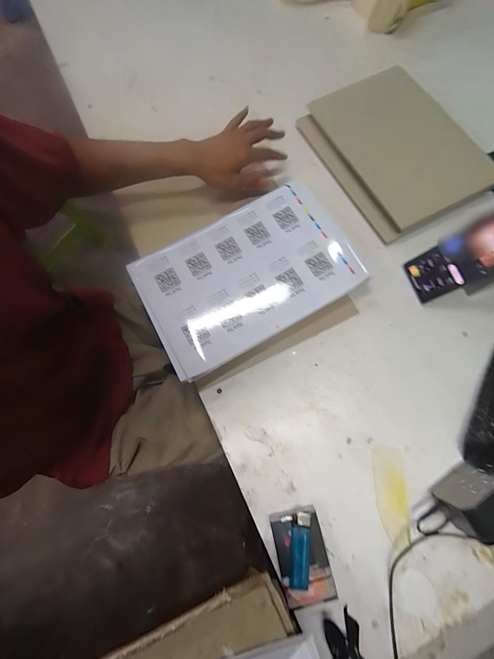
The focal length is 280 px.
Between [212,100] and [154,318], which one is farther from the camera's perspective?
[212,100]

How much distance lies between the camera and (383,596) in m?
0.353

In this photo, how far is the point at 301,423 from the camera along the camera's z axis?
411mm

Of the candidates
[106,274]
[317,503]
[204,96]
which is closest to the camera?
[317,503]

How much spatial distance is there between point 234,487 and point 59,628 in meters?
0.658

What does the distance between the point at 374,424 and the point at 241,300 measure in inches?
10.35

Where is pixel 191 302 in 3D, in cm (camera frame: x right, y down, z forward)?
(-8.7, -4.1, 44.0)

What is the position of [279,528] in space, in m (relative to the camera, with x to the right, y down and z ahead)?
(0.042, 0.255, 0.363)

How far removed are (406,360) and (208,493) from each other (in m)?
0.886

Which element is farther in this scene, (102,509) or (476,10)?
(102,509)

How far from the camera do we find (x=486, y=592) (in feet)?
1.151

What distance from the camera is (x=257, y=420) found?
0.414 meters

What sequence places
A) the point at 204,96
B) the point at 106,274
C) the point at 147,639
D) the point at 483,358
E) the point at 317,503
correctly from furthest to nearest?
the point at 204,96 > the point at 106,274 > the point at 483,358 > the point at 317,503 > the point at 147,639

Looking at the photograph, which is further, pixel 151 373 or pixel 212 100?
pixel 212 100

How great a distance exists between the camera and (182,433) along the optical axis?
46.6 cm

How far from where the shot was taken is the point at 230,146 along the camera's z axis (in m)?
0.445

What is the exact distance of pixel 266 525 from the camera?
0.378 metres

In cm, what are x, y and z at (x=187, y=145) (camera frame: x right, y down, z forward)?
(-9.4, -29.0, 44.6)

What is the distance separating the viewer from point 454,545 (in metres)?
0.362

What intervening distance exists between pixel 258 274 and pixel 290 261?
2.20 inches

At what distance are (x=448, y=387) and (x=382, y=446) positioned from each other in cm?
13.2

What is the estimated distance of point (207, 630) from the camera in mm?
280

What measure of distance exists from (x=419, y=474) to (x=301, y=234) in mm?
388
